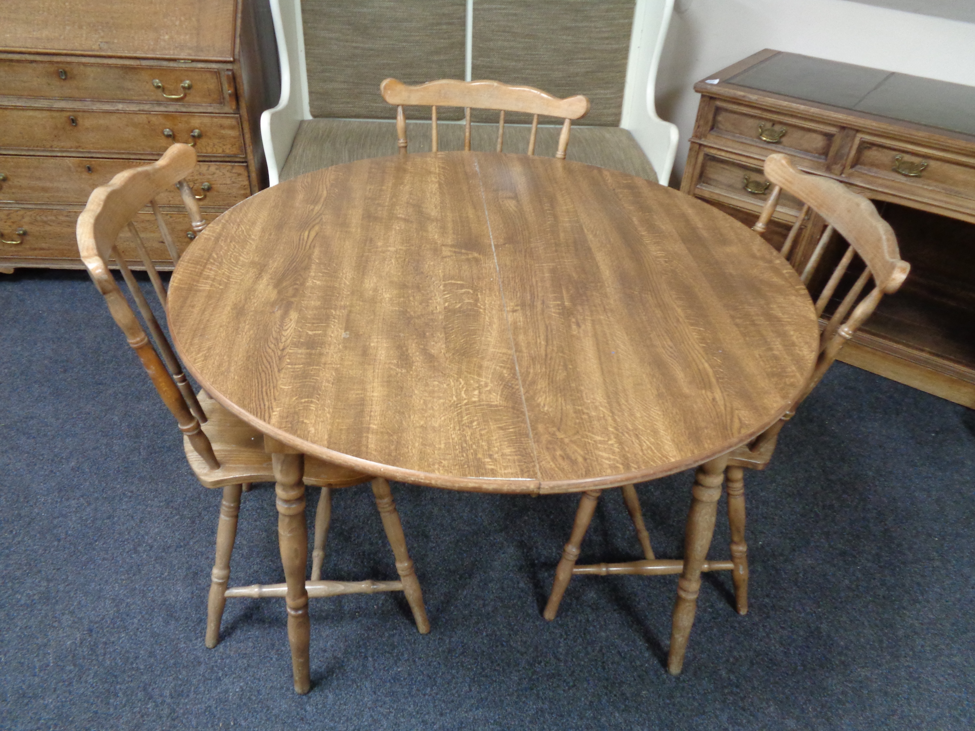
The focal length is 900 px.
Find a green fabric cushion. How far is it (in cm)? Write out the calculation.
Pixel: (483, 136)
Edges: (295, 139), (643, 154)
Size in the image = √((643 - 295)² + (154 - 139)²) = 348 px
Actual size ≈ 103.8 cm
Depth = focal length × actual size / size in the image = 900 × 103.8 / 348 = 268.4 cm
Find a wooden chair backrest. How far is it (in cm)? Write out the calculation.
Pixel: (103, 249)
Edges: (127, 170), (209, 465)
Size in the image = √((209 - 127)² + (465 - 170)²) = 306 px
Actual size ≈ 48.8 cm
Depth = focal length × actual size / size in the image = 900 × 48.8 / 306 = 143.5 cm
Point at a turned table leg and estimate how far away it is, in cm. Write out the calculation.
Pixel: (294, 558)
Edges: (287, 455), (302, 693)
Size in the image = √((302 - 287)² + (693 - 455)²) = 238 px
Actual size ≈ 39.2 cm
Depth = focal length × actual size / size in the image = 900 × 39.2 / 238 = 148.2 cm
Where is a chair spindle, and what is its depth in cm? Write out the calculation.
Pixel: (159, 338)
Edges: (112, 247), (204, 422)
Size in the image = √((204 - 112)² + (422 - 247)²) = 198 px
Actual size ≈ 33.2 cm
Depth = focal length × actual size / size in the image = 900 × 33.2 / 198 = 150.9 cm
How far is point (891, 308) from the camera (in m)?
2.506
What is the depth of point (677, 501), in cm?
206.6
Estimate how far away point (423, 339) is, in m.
1.389
